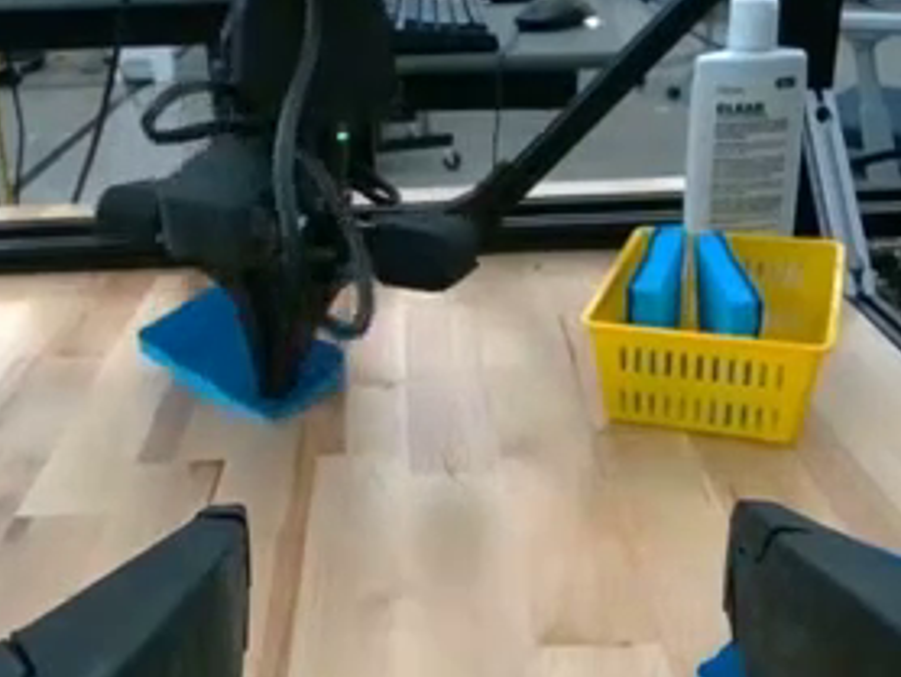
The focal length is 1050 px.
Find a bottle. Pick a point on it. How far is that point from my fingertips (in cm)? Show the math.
Where the fingertips would meet: pixel (496, 547), depth ≈ 11.0 cm
Bottle: pixel (747, 140), depth ≈ 62.0 cm
Ahead = object depth − fingertip depth = 62.0 − 11.0 = 51.0 cm
Right of the fingertips ≈ 19.6 cm
Down from the fingertips ≈ -15.1 cm
Straight-line distance = √(ahead² + right² + down²) = √(51.0² + 19.6² + (-15.1)²) = 56.7 cm
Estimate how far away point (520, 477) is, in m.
0.479
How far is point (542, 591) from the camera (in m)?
0.403
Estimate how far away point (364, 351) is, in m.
0.616
